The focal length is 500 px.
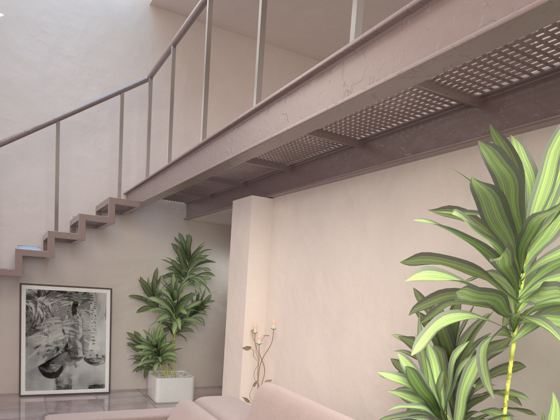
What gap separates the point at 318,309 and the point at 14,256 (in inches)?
142

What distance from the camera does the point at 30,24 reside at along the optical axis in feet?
18.7

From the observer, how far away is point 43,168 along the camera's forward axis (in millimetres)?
5573

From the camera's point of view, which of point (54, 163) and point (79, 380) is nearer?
point (79, 380)

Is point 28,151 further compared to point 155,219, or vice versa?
point 155,219

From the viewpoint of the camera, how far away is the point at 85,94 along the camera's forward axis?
5.86m

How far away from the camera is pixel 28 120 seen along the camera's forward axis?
558 cm

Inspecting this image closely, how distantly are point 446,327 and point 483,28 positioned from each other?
95cm

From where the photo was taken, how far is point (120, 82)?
238 inches

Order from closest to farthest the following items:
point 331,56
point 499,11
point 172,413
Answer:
point 499,11 → point 331,56 → point 172,413

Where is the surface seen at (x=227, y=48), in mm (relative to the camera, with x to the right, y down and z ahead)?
(-607, -1828, 6668)

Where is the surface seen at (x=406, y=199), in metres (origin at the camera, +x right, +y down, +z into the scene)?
(0.66, -0.05, 2.72)

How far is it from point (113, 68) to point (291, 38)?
6.89 ft

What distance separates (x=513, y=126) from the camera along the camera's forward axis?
218 centimetres

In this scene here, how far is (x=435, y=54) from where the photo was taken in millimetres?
1584

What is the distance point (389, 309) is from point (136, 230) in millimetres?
3942

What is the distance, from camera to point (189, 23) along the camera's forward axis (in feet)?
13.5

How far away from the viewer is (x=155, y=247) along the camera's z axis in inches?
236

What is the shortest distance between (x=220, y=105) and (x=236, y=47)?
71 centimetres

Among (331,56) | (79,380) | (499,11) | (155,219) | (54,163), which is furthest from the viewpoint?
(155,219)

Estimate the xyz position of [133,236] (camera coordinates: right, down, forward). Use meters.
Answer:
(-1.66, 0.30, 5.90)

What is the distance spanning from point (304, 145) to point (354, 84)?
52.5 inches
